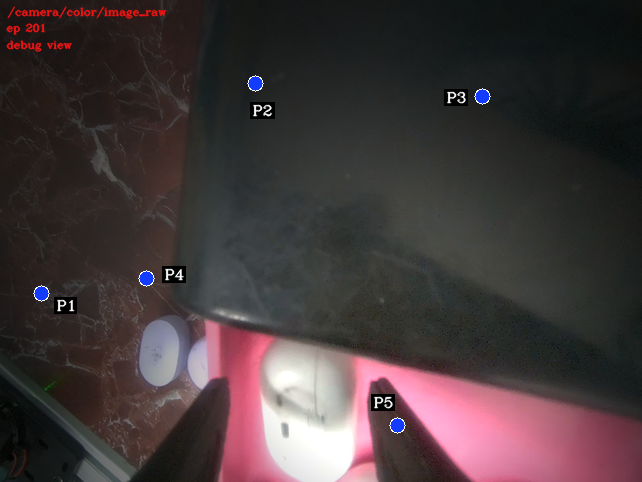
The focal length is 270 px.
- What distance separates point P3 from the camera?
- 64 millimeters.
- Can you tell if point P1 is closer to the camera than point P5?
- No.
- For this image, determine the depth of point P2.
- 67 millimeters.
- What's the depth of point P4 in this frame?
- 269 millimeters.
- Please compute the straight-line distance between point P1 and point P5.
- 403 millimeters.
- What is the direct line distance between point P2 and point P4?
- 273 millimeters.
